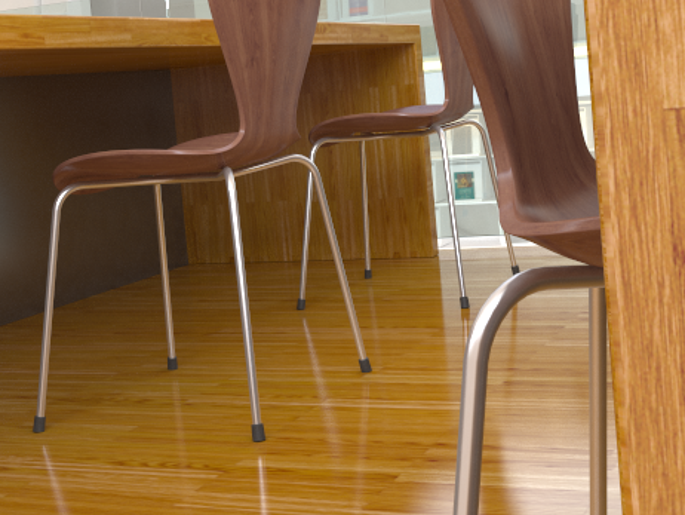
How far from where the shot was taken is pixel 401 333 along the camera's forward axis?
2.47 meters

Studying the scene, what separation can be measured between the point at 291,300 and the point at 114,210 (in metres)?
0.67

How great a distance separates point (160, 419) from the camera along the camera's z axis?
6.38ft

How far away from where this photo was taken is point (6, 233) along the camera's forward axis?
2937mm

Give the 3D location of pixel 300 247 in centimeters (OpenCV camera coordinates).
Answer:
(-12, -3, 359)

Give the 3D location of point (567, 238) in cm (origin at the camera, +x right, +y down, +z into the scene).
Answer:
(10, -1, 60)

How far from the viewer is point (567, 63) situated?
2.75ft

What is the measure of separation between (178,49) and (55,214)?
542 millimetres

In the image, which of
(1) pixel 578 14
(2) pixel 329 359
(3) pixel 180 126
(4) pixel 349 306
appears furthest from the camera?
(3) pixel 180 126

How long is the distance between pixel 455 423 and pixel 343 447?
171 mm

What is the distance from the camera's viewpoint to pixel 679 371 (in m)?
0.28

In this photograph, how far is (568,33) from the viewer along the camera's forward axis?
86 centimetres

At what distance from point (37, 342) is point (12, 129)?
1.86 feet

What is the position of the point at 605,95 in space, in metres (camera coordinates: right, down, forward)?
(0.05, -0.03, 0.28)

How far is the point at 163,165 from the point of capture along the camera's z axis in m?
1.83

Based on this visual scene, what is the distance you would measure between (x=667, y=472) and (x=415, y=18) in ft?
10.8

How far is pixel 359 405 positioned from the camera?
194cm

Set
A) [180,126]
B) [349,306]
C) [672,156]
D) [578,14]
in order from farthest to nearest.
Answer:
1. [180,126]
2. [578,14]
3. [349,306]
4. [672,156]

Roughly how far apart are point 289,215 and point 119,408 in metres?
1.61

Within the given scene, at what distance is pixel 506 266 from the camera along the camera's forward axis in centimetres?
320

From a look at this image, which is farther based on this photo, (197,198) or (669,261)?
(197,198)

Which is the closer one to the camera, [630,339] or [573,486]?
[630,339]
